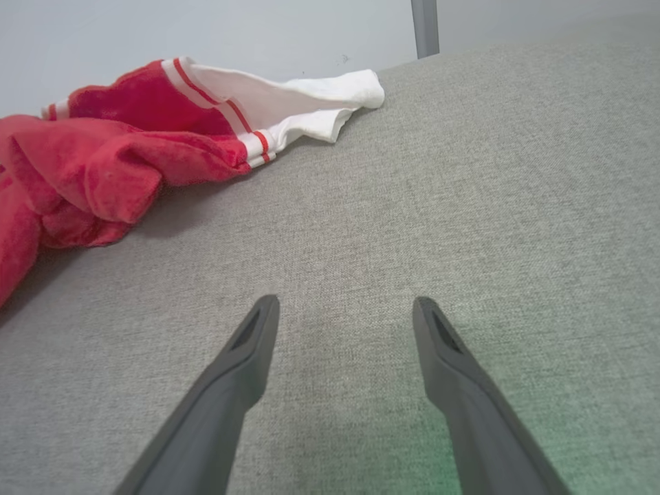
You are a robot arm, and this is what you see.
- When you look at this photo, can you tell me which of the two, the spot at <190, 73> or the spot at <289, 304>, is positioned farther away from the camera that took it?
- the spot at <190, 73>
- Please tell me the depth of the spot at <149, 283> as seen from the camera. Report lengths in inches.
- 7.0 in
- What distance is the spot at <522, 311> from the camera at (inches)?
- 4.7 in
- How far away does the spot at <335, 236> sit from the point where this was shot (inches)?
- 6.4 in
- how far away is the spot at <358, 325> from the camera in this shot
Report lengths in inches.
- 5.2 in
